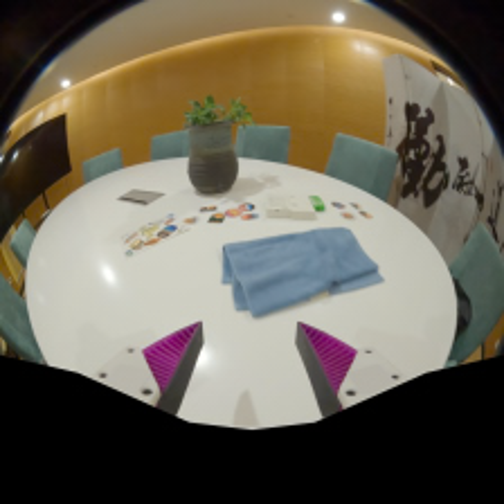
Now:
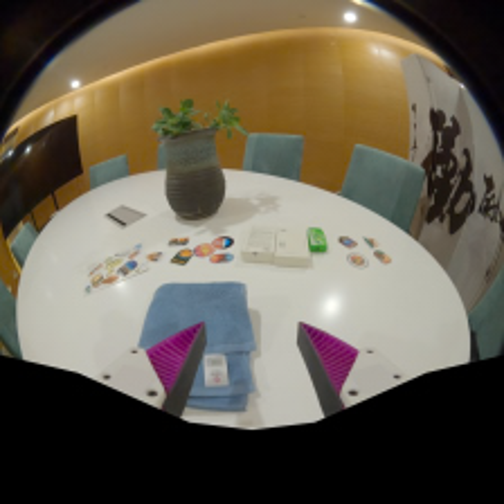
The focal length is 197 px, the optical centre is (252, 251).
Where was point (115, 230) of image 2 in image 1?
[137, 208]
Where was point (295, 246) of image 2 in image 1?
[304, 206]
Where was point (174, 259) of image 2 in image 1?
[210, 220]
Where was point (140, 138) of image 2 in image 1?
[126, 133]
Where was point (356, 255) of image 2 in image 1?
[347, 213]
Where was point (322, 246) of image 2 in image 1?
[321, 207]
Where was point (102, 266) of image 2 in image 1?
[138, 234]
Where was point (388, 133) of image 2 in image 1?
[366, 122]
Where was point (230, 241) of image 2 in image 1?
[252, 206]
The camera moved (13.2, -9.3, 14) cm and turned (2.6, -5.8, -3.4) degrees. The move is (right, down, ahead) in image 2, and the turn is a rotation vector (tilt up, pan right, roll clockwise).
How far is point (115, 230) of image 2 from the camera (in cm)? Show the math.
Match in image 1: (137, 208)
Lens distortion: too large to triangulate
Depth by eye ≈ 62.0 cm
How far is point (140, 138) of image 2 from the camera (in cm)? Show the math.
Match in image 1: (126, 133)
Lens distortion: too large to triangulate
Depth by eye ≈ 262.3 cm
